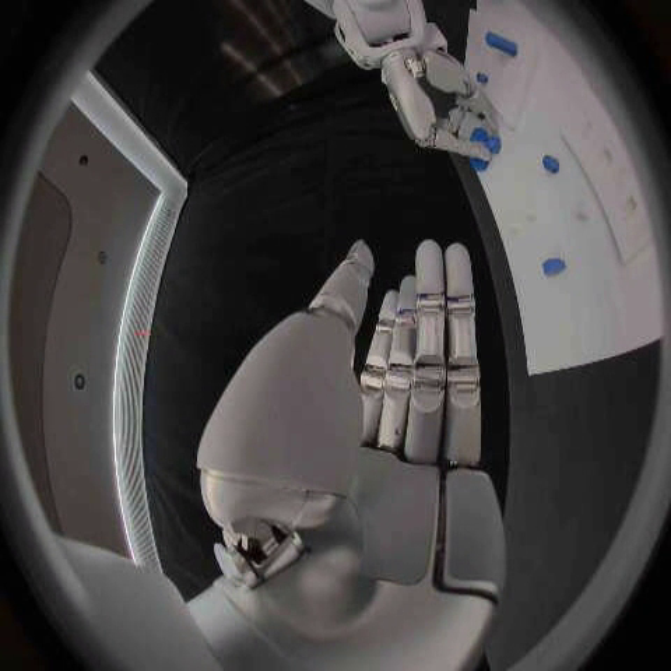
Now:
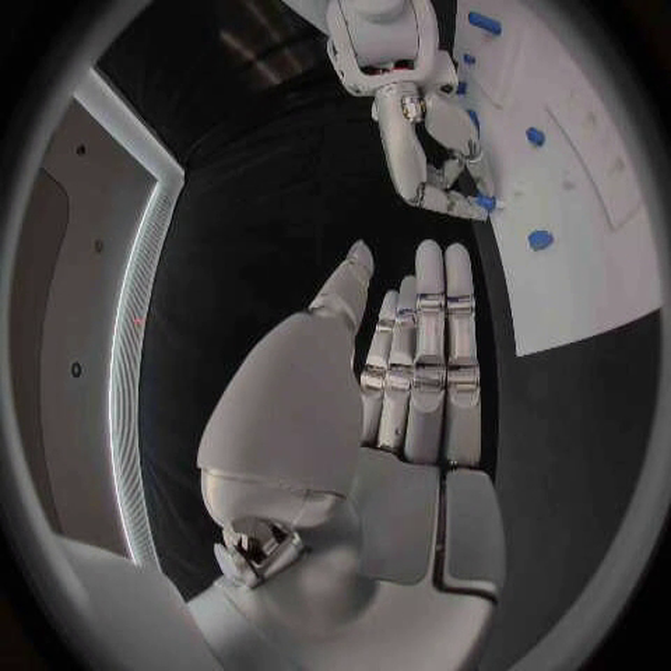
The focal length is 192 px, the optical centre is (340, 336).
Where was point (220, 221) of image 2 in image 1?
[223, 234]
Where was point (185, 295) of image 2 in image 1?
[188, 308]
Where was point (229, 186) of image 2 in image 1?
[233, 198]
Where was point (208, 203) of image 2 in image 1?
[212, 215]
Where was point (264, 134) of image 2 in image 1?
[267, 146]
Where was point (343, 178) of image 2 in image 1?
[347, 190]
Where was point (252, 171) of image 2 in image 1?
[255, 183]
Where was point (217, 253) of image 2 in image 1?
[221, 266]
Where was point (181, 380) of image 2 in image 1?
[185, 394]
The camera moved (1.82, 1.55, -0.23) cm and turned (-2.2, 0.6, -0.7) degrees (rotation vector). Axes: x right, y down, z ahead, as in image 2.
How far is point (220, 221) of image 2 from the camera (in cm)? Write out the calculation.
Match in image 1: (223, 234)
Lens distortion: too large to triangulate
Depth ~ 90.3 cm
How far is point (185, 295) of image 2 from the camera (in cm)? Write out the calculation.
Match in image 1: (188, 308)
Lens distortion: too large to triangulate
Depth ~ 86.1 cm
